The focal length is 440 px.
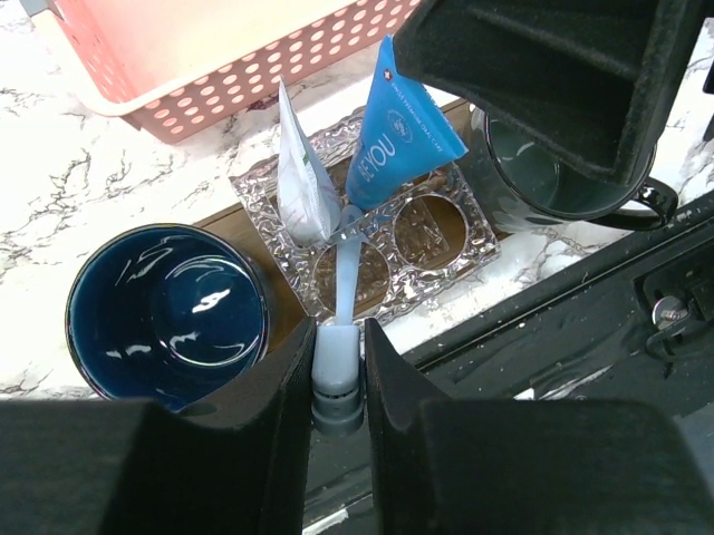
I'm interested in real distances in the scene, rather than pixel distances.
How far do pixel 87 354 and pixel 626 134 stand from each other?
218 mm

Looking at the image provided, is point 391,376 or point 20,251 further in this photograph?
point 20,251

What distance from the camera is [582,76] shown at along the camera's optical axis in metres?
0.098

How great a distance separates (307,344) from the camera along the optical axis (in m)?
0.122

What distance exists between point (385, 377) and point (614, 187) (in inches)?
7.62

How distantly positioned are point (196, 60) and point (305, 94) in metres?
0.079

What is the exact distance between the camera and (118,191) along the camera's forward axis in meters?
0.302

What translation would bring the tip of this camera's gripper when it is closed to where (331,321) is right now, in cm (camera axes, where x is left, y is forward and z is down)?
(0.7, 6.0, 0.4)

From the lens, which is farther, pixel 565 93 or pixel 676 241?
pixel 676 241

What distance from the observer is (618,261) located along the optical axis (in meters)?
0.341

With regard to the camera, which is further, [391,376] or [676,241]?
[676,241]

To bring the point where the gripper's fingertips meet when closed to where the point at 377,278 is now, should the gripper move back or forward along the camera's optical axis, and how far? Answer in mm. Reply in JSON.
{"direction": "forward", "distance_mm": 69}

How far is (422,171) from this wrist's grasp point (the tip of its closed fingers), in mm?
70

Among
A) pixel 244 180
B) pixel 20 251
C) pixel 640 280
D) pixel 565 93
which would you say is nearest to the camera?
pixel 565 93

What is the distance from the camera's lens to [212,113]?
0.284 m

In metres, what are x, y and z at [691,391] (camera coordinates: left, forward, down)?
(-0.260, 0.340, 0.094)

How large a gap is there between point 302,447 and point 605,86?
0.114 metres

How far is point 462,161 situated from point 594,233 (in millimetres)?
154

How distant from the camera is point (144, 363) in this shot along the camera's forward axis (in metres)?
0.228

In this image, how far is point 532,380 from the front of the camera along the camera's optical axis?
331 millimetres

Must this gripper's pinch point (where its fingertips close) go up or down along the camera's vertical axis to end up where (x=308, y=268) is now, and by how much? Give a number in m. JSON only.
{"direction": "up", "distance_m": 0.021}

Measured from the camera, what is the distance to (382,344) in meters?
0.117

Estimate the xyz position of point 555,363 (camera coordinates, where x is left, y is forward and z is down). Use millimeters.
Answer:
(-149, 333, 70)

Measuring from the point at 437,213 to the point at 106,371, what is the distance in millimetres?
175

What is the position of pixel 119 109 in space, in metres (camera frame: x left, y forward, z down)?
(0.124, 0.223, -0.084)

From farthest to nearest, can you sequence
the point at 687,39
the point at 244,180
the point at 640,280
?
the point at 640,280
the point at 244,180
the point at 687,39

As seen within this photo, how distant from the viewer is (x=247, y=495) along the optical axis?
6.3 cm
